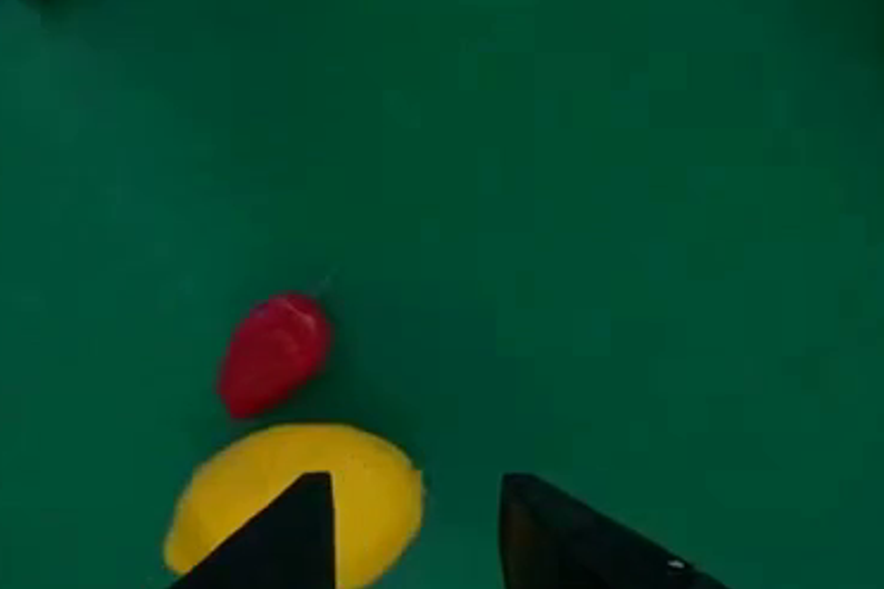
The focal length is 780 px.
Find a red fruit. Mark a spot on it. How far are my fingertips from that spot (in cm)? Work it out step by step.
Where the fingertips would meet: at (427, 503), depth ≈ 10.9 cm
Red fruit: at (279, 350), depth ≈ 21.4 cm
Ahead = object depth − fingertip depth = 21.4 − 10.9 = 10.5 cm
Right of the fingertips ≈ -3.1 cm
Down from the fingertips ≈ -2.4 cm
Straight-line distance = √(ahead² + right² + down²) = √(10.5² + (-3.1)² + (-2.4)²) = 11.2 cm
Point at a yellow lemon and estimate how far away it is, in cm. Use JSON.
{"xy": [253, 471], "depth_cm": 19.8}
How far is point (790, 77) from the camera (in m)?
0.222
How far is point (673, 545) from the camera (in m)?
0.234
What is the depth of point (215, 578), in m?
0.073
